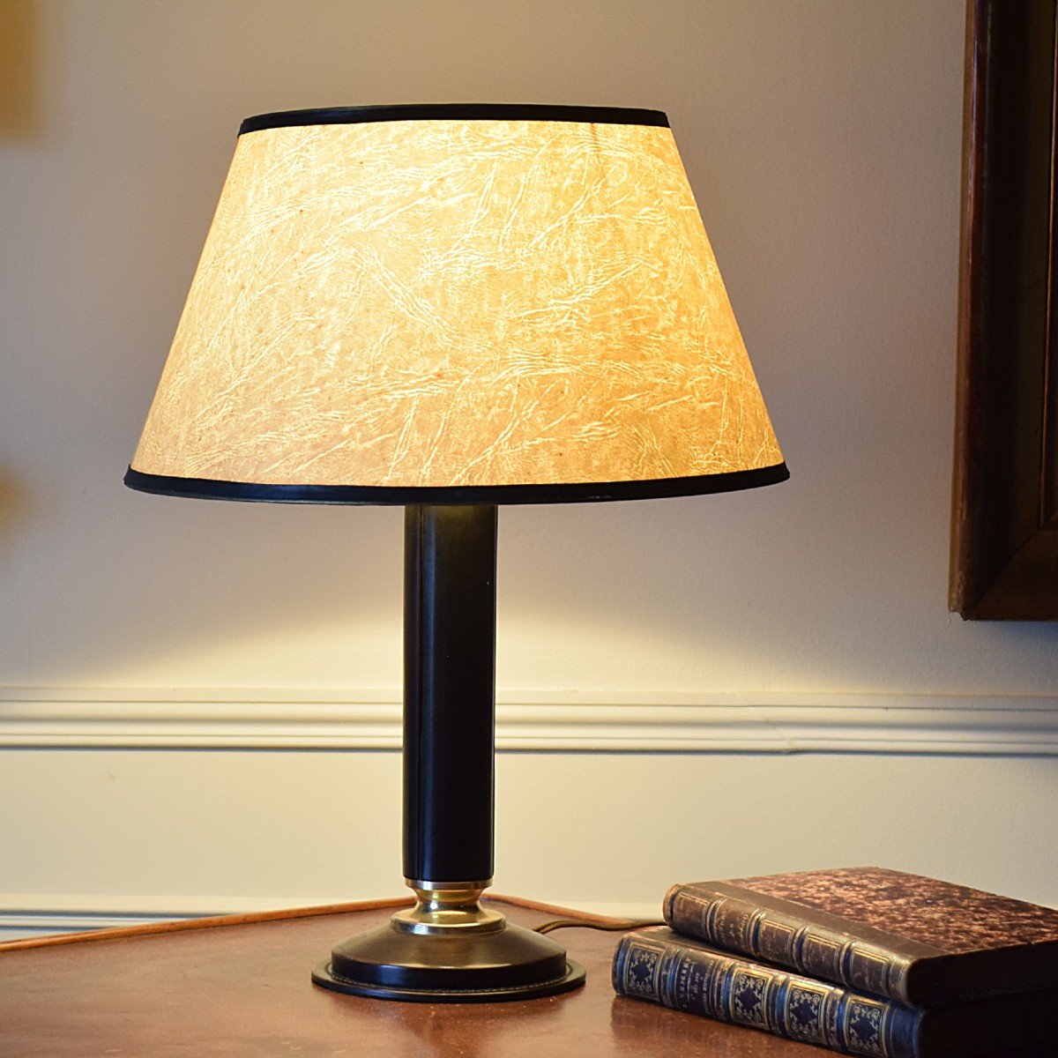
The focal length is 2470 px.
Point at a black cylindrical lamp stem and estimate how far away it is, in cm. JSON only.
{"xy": [449, 693], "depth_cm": 137.7}
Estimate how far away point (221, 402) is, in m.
1.278
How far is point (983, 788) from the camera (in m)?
1.672
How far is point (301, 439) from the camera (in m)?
1.251
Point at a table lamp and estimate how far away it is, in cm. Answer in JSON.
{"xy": [455, 414], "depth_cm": 123.8}
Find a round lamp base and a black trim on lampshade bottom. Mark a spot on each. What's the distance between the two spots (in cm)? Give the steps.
Round lamp base: at (450, 964), depth: about 135.6 cm
Black trim on lampshade bottom: at (458, 488), depth: about 123.3 cm
Difference in the image plane: about 26.0 cm
Depth difference = 135.6 - 123.3 = 12.3 cm
Straight-line distance = sqrt(difference in the image plane^2 + depth difference^2) = sqrt(26.0^2 + 12.3^2) = 28.8 cm
